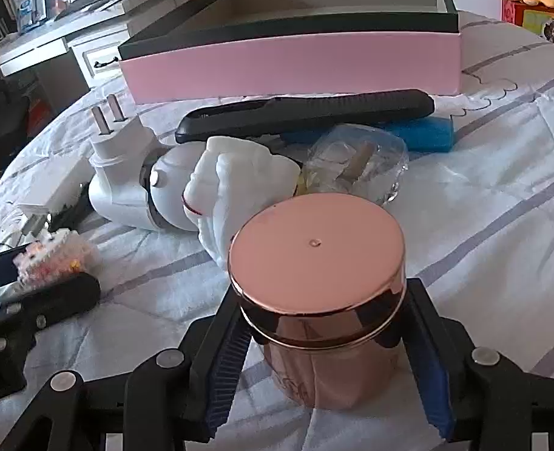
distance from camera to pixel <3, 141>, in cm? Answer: approximately 139.6 cm
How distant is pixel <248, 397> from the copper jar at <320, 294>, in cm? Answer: approximately 6.1 cm
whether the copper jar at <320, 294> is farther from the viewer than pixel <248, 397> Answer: no
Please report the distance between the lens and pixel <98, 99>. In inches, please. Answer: approximately 13.9 in
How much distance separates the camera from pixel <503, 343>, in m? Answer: approximately 0.108 m
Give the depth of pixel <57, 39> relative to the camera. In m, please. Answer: approximately 1.025 m
